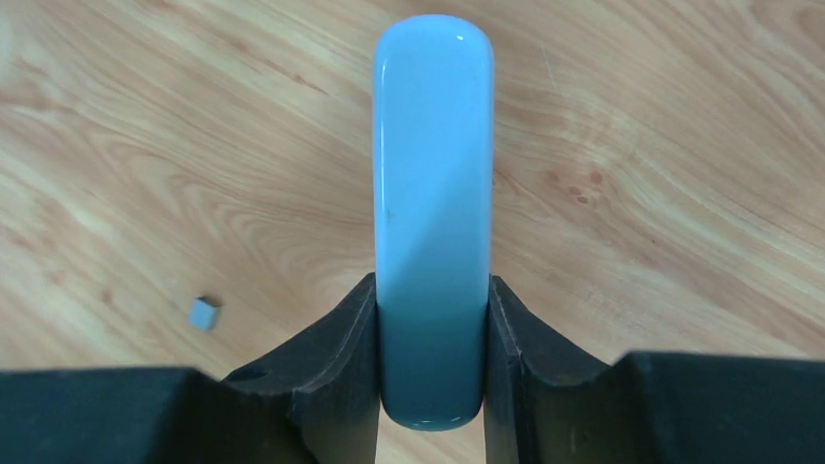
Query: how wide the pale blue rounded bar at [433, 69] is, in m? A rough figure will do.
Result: 0.03 m
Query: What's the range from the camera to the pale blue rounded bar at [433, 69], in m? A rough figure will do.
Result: 0.11 m
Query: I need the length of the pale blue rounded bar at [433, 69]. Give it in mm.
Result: 102 mm
